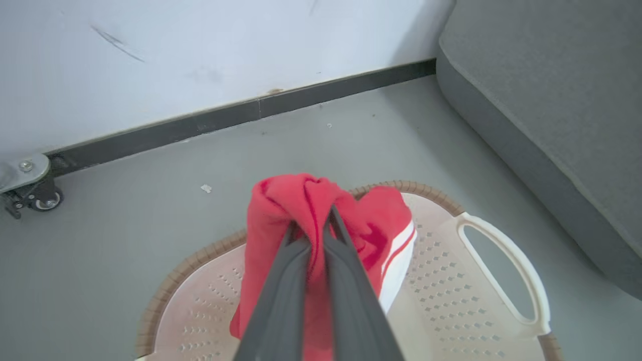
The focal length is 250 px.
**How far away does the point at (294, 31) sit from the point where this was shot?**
about 368 mm

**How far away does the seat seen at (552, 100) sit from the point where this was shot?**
about 304 mm

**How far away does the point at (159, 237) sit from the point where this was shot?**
about 316 mm

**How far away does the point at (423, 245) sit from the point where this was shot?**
about 262 mm

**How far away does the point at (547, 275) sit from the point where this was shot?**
about 359 mm

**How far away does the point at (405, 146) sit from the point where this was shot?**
about 454 mm

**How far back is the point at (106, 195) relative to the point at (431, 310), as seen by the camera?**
about 61 mm

